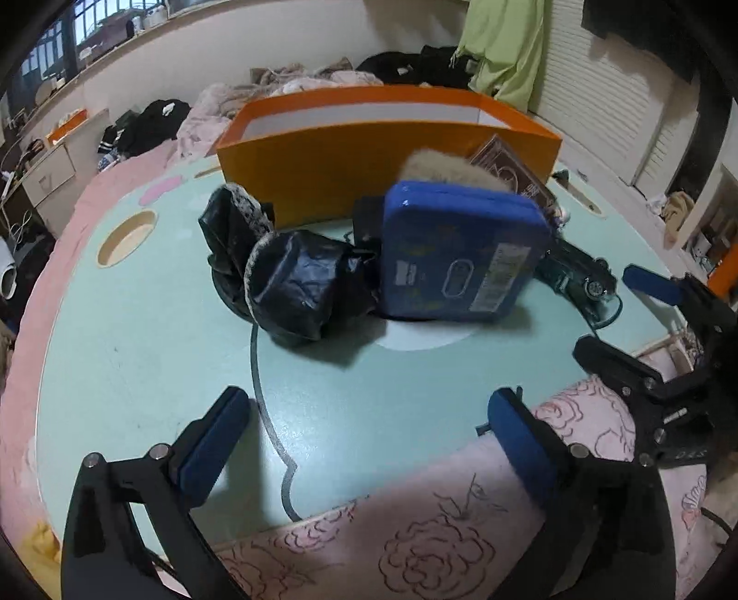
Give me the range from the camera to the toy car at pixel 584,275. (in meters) I'd estimate 0.132 m.
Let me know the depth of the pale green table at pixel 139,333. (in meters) It's about 0.142 m away.
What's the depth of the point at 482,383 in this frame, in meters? 0.122 m, roughly.
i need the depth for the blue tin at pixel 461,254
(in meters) It's about 0.104 m away.
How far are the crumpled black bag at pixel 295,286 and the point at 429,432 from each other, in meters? Close to 0.082 m.
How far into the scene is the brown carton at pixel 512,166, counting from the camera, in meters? Looks like 0.142 m.
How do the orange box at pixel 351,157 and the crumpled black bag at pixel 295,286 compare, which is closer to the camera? The crumpled black bag is nearer the lens.
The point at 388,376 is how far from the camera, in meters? 0.127 m.
